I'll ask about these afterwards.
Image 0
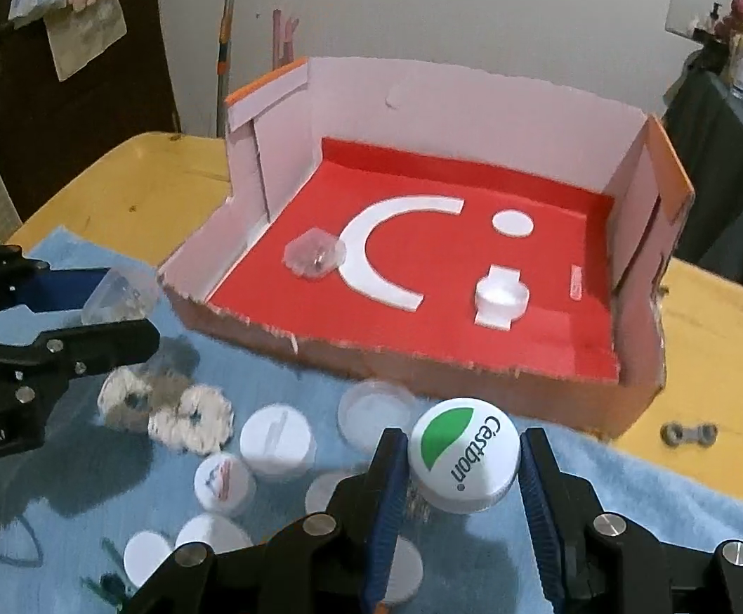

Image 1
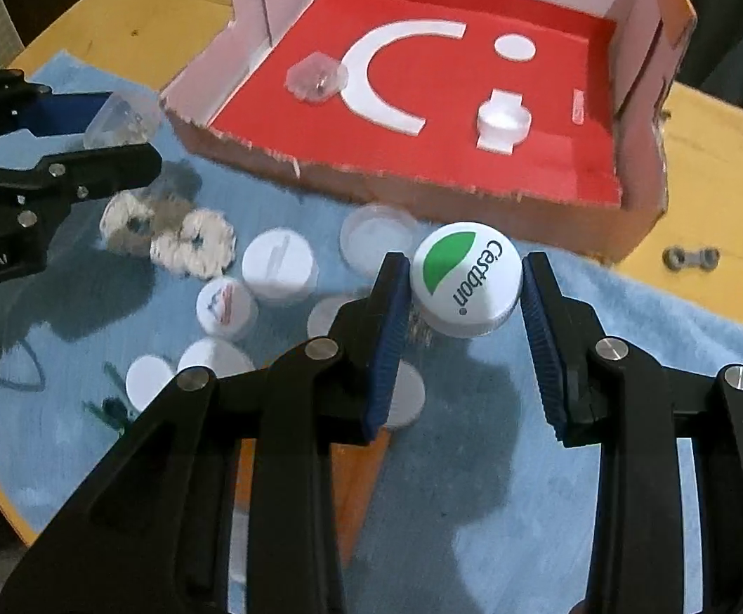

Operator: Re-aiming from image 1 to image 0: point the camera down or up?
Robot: up
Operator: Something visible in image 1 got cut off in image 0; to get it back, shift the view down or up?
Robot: down
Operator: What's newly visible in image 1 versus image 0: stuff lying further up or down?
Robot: down
